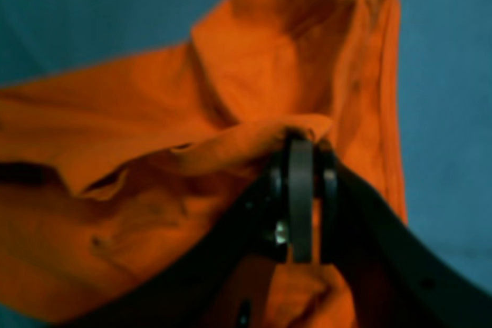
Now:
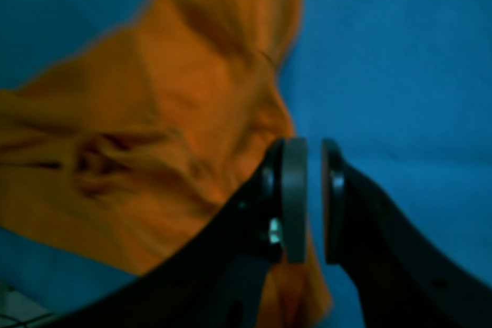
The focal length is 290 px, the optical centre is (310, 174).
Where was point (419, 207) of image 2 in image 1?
hidden
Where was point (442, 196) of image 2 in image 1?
hidden
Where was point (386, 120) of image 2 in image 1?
hidden
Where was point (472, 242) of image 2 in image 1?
hidden
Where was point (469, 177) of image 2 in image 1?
hidden
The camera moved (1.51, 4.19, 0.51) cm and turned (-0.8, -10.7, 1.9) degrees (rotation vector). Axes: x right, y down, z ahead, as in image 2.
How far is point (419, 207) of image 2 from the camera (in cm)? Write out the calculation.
Same point in image 1: hidden, so can't triangulate
Estimated depth ≈ 14.4 cm
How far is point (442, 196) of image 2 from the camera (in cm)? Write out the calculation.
Same point in image 1: hidden, so can't triangulate
Estimated depth ≈ 14.0 cm
